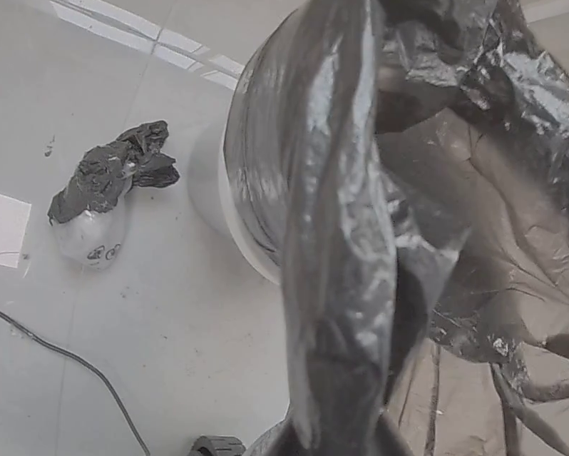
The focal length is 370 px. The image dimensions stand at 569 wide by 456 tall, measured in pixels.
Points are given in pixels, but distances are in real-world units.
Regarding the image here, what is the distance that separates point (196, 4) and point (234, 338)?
50.3 centimetres

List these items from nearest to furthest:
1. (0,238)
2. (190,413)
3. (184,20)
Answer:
1. (0,238)
2. (184,20)
3. (190,413)

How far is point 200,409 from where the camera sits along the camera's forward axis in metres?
0.55

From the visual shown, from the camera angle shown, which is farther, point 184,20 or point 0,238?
point 184,20

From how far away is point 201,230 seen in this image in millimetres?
527

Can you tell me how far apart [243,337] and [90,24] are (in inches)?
19.61

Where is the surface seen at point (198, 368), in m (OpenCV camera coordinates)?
(-0.132, 0.212, 0.544)

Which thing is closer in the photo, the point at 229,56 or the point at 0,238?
the point at 0,238

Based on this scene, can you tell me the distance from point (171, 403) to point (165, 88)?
0.45 m

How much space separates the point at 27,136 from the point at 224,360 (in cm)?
41.7

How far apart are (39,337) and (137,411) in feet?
0.57

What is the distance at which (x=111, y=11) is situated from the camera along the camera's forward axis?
0.43m

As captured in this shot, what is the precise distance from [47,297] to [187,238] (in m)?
0.20

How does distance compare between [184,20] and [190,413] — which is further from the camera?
[190,413]

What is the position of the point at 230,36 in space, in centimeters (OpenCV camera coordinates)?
(-8.6, -28.3, 50.9)

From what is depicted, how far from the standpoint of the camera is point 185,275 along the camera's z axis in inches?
20.57

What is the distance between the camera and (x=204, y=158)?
49.0cm

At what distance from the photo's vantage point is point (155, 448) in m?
0.52

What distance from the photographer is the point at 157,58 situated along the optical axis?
1.533ft

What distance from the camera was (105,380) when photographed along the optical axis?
18.33 inches

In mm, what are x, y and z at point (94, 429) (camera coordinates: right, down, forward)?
(-276, 288, 471)

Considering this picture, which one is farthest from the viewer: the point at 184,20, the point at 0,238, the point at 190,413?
the point at 190,413

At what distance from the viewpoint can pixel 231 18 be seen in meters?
0.51
